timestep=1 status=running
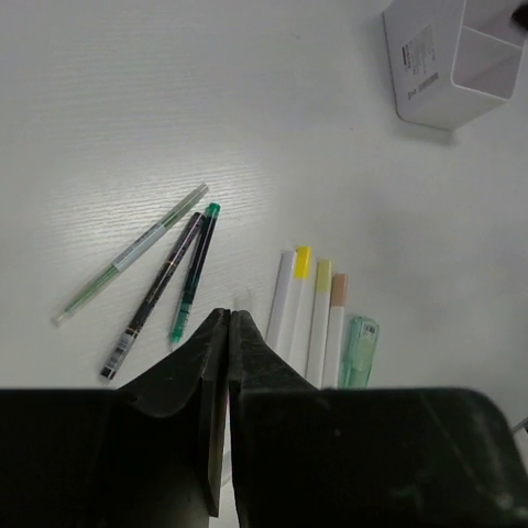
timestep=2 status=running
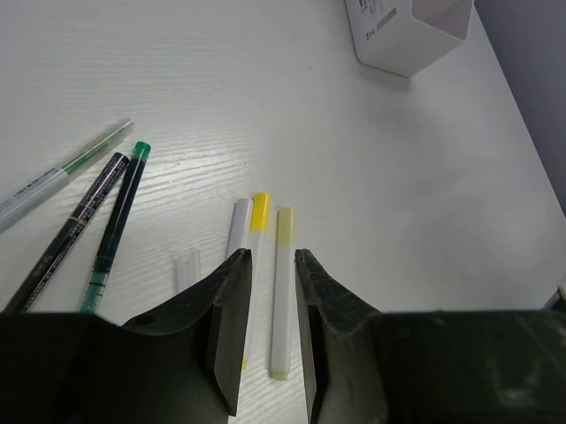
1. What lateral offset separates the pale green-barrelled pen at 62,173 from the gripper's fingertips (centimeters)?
11.9 centimeters to the left
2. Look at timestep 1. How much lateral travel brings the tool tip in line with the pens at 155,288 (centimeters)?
6.0 centimeters to the left
